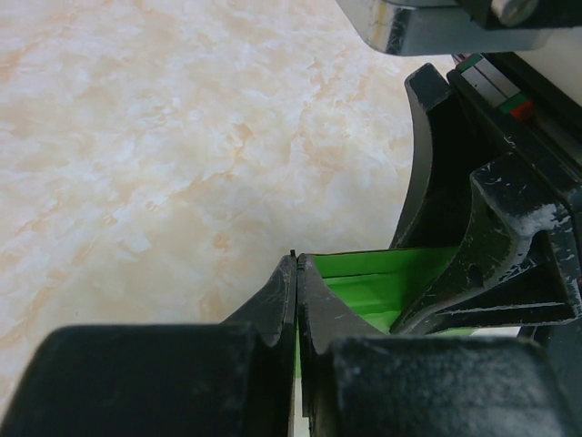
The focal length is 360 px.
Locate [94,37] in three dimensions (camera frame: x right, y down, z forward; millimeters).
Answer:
(-193, -174, 337)

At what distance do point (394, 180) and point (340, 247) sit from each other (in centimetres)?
9.5

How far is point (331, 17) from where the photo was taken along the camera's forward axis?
17.95 inches

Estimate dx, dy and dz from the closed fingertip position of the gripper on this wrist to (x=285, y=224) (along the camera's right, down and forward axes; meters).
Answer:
(-0.009, -0.015, 0.127)

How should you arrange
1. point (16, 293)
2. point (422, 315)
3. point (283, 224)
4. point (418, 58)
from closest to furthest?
point (422, 315) → point (16, 293) → point (283, 224) → point (418, 58)

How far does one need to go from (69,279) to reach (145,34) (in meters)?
0.264

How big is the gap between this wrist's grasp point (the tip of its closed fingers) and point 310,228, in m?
0.130

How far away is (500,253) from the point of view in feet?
0.327

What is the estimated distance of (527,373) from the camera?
31 millimetres

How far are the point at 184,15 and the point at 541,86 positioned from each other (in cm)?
39.8

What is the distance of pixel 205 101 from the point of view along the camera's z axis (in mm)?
326

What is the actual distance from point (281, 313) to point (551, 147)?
0.079 metres

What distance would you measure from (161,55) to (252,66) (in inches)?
3.52

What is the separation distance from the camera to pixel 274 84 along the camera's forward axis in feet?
1.183

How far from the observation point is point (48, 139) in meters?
0.268

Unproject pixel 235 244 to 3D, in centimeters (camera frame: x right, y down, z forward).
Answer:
(-4.4, 1.8, 25.7)

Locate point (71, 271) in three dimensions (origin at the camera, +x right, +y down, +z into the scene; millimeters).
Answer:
(-141, 33, 222)

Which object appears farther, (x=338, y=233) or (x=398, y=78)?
(x=398, y=78)

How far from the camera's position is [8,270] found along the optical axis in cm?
21.4

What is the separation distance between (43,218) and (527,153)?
0.271 metres

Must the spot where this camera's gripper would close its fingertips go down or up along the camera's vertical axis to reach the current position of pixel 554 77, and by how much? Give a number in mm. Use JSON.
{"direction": "up", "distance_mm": 54}

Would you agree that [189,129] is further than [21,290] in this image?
Yes

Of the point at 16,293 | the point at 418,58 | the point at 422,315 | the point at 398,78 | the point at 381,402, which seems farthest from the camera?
the point at 418,58

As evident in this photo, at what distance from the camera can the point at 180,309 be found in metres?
0.225

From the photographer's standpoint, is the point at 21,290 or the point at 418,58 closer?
the point at 21,290

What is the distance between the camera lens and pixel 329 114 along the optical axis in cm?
35.6

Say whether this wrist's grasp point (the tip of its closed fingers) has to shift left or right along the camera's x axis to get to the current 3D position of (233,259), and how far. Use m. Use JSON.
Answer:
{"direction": "left", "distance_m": 0.045}
